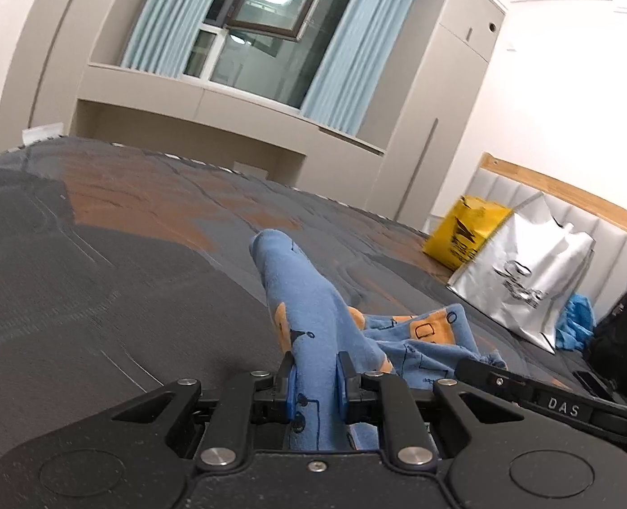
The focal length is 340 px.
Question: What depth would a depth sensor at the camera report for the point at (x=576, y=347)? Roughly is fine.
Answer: 31 in

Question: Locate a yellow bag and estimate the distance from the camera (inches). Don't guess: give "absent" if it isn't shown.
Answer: (x=466, y=234), 37 in

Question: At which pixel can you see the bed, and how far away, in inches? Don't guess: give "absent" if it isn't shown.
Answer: (x=89, y=261), 14 in

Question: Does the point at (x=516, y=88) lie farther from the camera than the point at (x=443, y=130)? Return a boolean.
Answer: false

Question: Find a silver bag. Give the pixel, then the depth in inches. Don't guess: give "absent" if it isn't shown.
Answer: (x=534, y=274), 26 in

